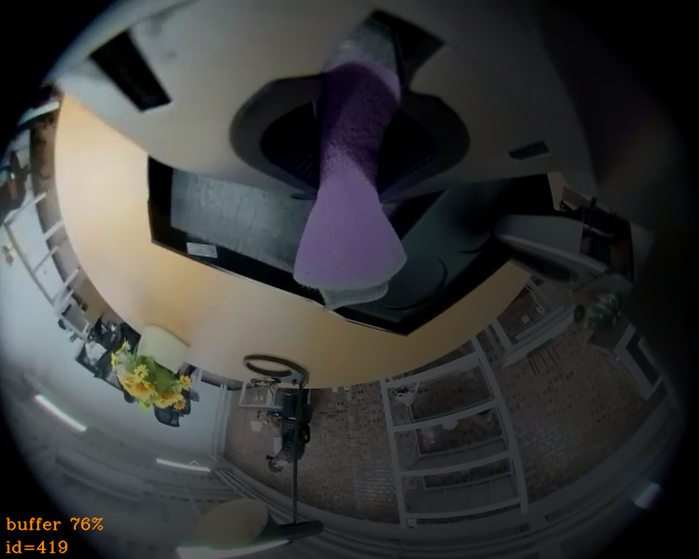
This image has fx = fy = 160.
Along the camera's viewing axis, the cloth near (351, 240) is nine centimetres out.
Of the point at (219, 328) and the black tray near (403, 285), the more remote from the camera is the point at (219, 328).
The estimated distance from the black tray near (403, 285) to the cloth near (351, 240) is ten centimetres.
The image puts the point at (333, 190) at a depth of eight centimetres.
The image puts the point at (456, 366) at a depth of one hundred twenty-two centimetres.
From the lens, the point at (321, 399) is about two hundred forty centimetres away.
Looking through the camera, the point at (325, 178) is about eight centimetres away.
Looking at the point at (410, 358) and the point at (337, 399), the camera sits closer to the point at (410, 358).
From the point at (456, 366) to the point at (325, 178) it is one hundred seventy centimetres.
